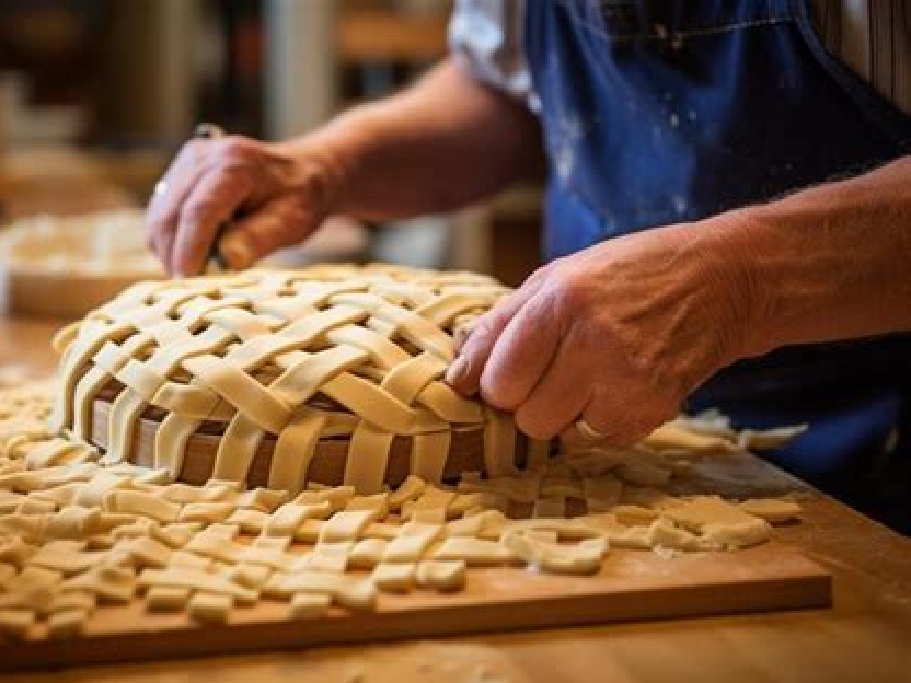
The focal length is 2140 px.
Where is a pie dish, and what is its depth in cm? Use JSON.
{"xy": [290, 379], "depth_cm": 112.1}
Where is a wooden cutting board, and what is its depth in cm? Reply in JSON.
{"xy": [410, 616], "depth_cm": 100.6}
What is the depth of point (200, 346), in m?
1.14
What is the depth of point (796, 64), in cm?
126.4
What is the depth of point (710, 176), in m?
1.34
